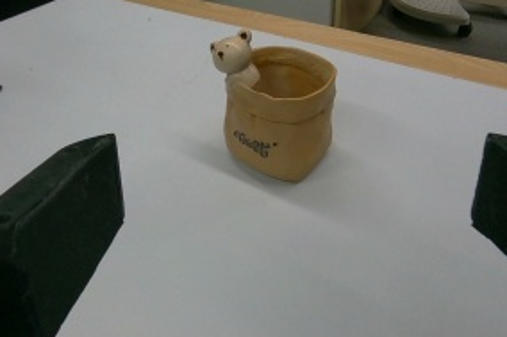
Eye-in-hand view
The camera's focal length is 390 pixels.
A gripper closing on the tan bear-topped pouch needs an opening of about 7.2 centimeters.
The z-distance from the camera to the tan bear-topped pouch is 26.2 centimeters.
